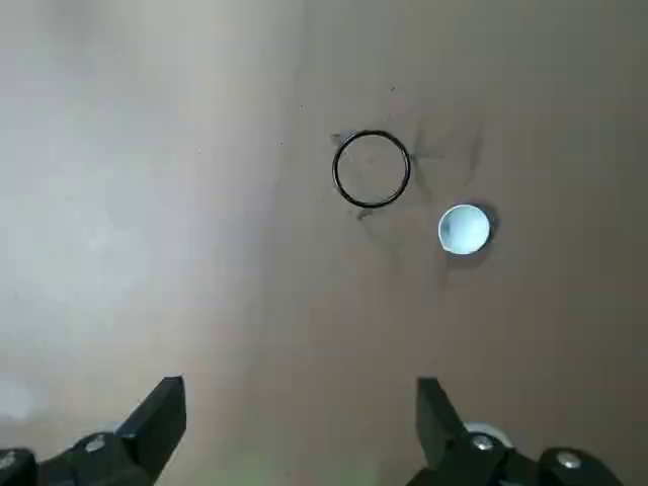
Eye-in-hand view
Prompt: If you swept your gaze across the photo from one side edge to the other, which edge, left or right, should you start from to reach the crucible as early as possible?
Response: Right.

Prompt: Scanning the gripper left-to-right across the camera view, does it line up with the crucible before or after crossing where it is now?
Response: After.

